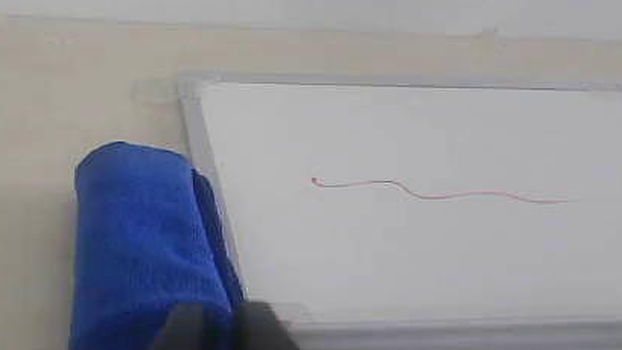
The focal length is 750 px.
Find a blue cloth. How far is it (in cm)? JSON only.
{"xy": [137, 260], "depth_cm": 34.5}
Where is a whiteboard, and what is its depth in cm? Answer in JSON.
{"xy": [455, 248], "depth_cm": 43.7}
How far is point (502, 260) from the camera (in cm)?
43.2
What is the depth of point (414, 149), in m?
0.525
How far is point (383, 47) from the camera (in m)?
0.672
